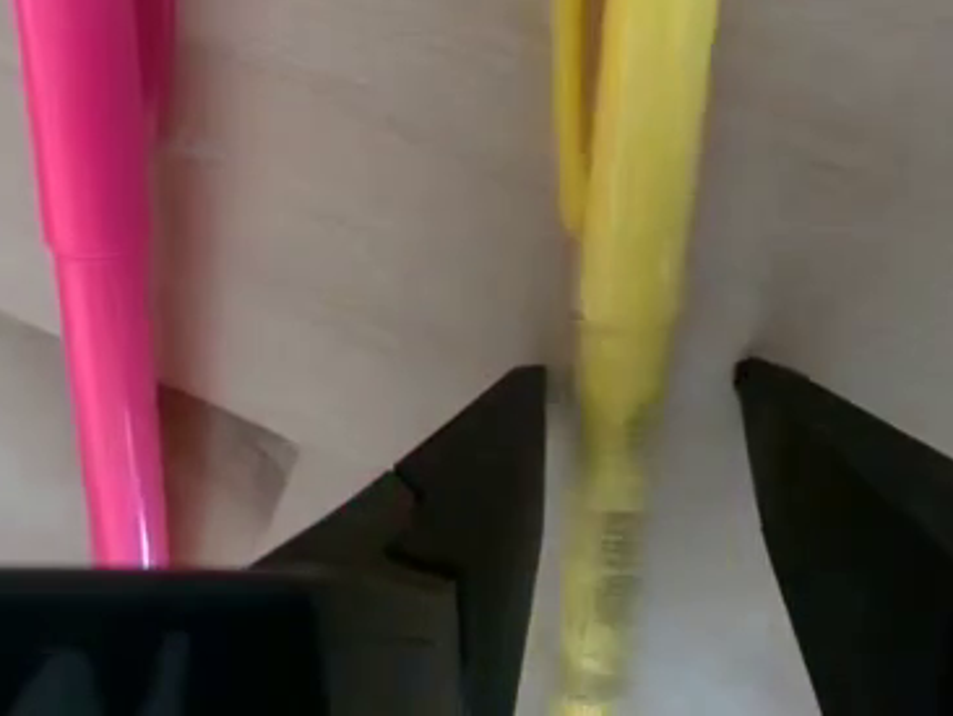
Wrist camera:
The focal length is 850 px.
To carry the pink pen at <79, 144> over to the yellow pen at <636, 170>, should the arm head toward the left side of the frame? No
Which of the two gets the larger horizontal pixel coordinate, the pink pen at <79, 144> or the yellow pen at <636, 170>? The yellow pen
